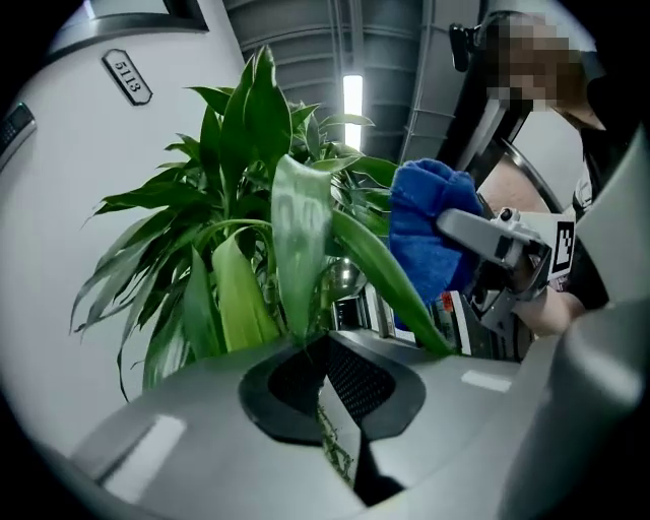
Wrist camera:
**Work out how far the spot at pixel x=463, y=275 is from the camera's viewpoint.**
116 mm

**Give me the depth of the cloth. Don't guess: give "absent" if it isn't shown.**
121 mm

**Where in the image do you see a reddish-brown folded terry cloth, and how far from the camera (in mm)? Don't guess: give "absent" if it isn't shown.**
absent

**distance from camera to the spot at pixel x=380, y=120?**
1559 mm

